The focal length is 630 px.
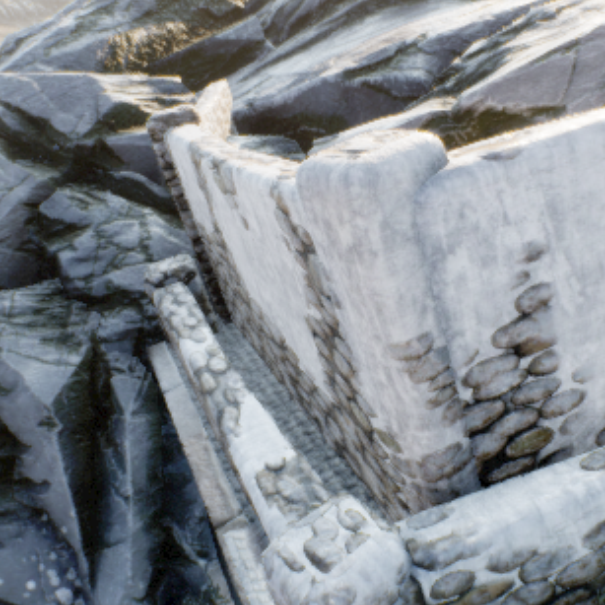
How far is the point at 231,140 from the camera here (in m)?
12.1

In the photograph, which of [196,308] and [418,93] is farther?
[418,93]

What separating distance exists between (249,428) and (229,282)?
318 cm

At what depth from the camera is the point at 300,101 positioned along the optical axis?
485 inches

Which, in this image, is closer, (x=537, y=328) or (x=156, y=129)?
(x=537, y=328)

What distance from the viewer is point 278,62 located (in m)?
15.6

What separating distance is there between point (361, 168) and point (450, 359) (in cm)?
134

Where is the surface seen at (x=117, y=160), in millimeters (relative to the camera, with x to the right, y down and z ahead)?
(-3255, -2582, 11348)

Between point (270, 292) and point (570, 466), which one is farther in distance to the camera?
point (270, 292)

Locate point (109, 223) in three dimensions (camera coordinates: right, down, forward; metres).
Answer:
(-3.19, -1.38, 10.81)

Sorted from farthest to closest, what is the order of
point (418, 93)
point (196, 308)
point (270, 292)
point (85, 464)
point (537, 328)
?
point (418, 93) → point (85, 464) → point (196, 308) → point (270, 292) → point (537, 328)

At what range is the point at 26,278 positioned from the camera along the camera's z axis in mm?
10824

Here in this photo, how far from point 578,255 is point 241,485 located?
3.92 m

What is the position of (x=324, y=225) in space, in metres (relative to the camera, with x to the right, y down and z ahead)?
(0.14, -0.46, 3.66)

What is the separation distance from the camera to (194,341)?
7.48 m

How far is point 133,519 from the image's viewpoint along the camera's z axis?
9487 mm

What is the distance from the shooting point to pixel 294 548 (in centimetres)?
392

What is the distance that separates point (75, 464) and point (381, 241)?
7.74 meters

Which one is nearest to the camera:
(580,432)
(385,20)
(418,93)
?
(580,432)

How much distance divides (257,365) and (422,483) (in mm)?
4509

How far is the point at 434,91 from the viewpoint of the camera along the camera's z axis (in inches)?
415

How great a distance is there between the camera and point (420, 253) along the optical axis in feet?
11.5

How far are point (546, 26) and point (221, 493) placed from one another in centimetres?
772
